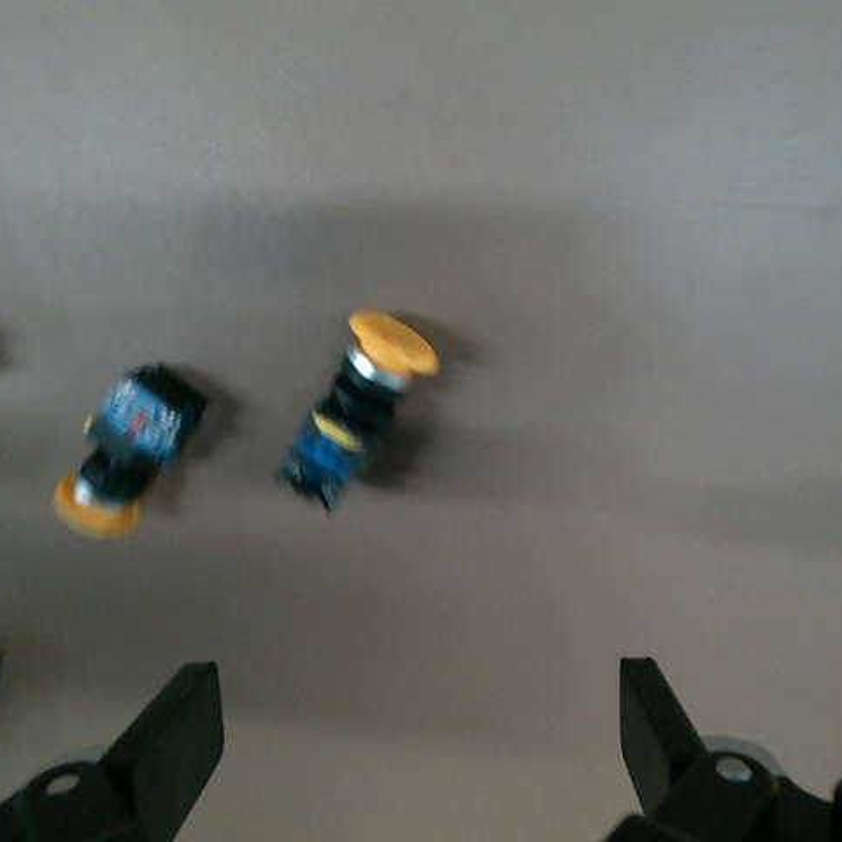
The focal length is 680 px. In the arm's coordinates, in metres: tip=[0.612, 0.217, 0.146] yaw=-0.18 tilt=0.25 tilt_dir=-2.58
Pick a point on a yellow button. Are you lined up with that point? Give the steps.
Yellow button: at (393, 346)
Where the gripper would land: (499, 463)
Offset right in the image ≈ -0.039 m
Offset up in the image ≈ 0.058 m
Image right, in the arm's axes = (cos(yaw), sin(yaw)) = (cos(-0.18), sin(-0.18)) = (0.984, -0.179)
Image up, in the arm's axes = (-sin(yaw), cos(yaw)) = (0.179, 0.984)
Move = offset right × image right + offset up × image up = -0.039 × (0.984, -0.179) + 0.058 × (0.179, 0.984) = (-0.028, 0.064) m
New position = tip + move = (0.612, 0.217) + (-0.028, 0.064) = (0.584, 0.281) m
Distance to move = √((-0.028)² + 0.064²) = 0.070 m
Lined up (within 0.02 m)? 0.070 ≥ 0.02, so no
